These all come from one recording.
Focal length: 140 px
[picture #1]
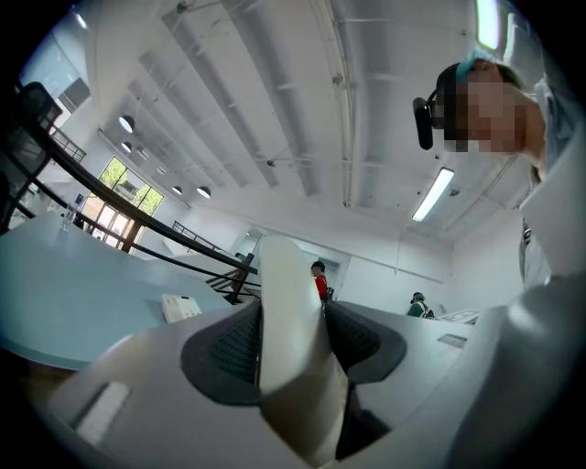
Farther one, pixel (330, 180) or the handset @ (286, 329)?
pixel (330, 180)
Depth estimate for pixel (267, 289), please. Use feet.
0.3
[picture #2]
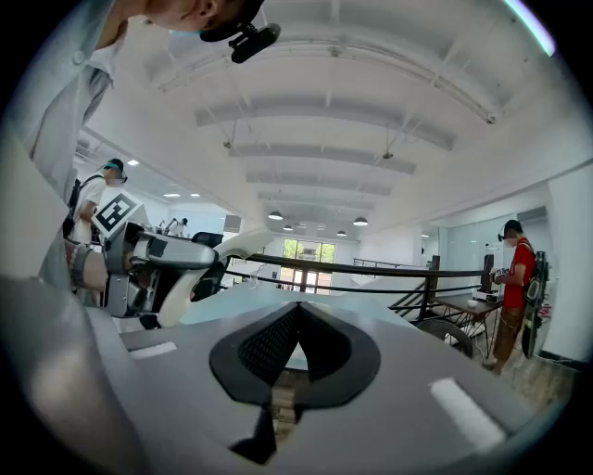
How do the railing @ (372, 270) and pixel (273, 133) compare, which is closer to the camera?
railing @ (372, 270)
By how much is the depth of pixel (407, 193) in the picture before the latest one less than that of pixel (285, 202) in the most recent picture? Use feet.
14.0
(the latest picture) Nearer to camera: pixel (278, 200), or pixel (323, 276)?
pixel (278, 200)
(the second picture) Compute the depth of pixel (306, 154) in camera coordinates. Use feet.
12.0
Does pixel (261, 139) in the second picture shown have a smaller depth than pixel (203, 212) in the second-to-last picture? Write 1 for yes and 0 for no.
1
